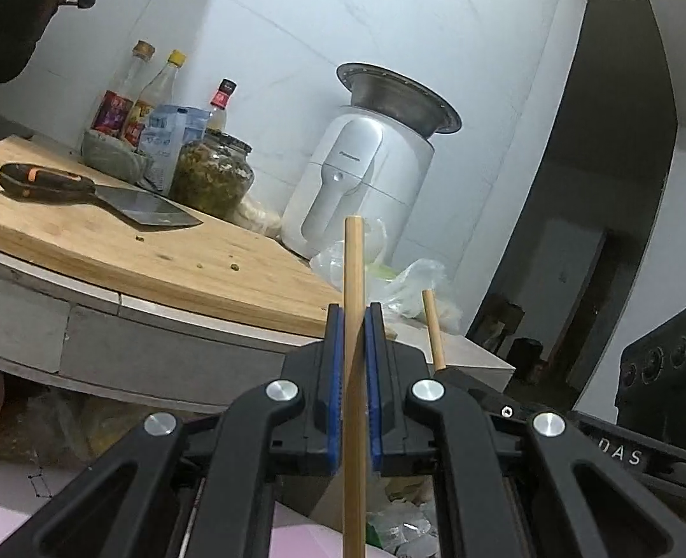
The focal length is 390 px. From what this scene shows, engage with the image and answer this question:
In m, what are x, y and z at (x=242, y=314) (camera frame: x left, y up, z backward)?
(0.077, -0.029, -0.294)

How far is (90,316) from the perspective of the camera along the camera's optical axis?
0.213m

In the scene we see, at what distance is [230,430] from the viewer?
0.236 feet

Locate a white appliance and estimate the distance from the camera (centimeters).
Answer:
[359,185], 64.0 centimeters

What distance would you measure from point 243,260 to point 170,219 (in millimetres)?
95

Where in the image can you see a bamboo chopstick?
(354, 261)

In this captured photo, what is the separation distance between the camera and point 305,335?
33.8cm

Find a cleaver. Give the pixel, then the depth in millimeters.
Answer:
(98, 194), 320 millimeters

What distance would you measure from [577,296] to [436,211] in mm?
3851

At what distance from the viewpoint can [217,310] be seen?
11.01 inches

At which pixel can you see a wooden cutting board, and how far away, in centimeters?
(98, 236), 25.0 centimeters

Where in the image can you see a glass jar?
(219,178)

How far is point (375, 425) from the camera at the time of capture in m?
0.081

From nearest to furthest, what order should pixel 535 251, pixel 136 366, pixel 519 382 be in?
pixel 136 366 → pixel 519 382 → pixel 535 251

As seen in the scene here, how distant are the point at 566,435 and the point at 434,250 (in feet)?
4.013

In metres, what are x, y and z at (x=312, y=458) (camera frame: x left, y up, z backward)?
(0.006, -0.036, -0.073)

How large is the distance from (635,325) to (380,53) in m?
2.244

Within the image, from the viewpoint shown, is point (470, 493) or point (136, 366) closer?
point (470, 493)

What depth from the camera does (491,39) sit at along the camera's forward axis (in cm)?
105.2

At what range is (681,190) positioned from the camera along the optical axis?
178.1 cm

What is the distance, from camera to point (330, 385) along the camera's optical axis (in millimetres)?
90

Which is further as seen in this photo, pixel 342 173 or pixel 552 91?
pixel 552 91
